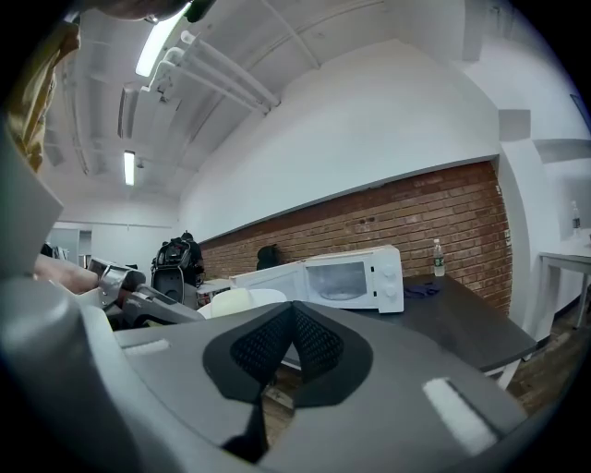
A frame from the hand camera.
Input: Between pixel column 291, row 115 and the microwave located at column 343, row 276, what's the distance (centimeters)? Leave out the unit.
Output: 163.0
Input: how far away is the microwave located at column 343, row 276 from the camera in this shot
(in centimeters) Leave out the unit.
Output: 83.4
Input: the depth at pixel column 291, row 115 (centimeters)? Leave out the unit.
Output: 122.2
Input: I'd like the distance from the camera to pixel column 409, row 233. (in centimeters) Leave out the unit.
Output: 80.4
